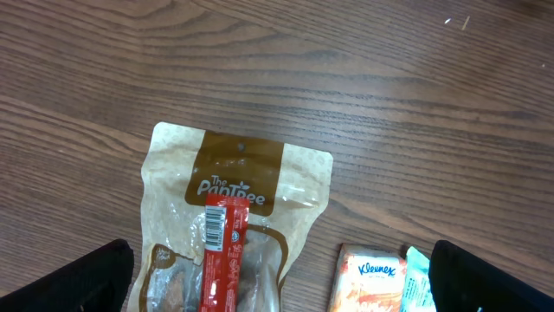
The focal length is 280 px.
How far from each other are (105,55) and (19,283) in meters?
0.212

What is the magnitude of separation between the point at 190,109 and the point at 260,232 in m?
0.120

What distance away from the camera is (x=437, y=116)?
249 millimetres

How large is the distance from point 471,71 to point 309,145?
0.160 m

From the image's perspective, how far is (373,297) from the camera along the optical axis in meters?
0.223

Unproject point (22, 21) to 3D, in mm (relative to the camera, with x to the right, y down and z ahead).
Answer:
(-218, -116, 238)

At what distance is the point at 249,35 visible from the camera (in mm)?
243

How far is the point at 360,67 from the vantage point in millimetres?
246

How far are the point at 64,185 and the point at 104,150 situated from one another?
46 millimetres

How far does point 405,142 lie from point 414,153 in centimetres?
1.3

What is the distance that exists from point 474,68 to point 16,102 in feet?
1.319

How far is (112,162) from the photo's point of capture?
24.2 cm

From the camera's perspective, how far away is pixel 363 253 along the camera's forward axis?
23.0 centimetres

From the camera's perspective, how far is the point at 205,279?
0.210m

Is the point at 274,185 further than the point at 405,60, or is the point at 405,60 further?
the point at 405,60

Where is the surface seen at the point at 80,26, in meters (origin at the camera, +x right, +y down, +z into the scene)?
(-0.170, -0.112, 0.239)

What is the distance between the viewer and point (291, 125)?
24.5cm

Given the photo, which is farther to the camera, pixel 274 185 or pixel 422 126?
pixel 422 126

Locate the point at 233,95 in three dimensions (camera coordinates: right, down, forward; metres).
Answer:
(-0.039, -0.053, 0.244)

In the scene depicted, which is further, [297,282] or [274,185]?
[297,282]

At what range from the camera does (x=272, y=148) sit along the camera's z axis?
23.8 centimetres
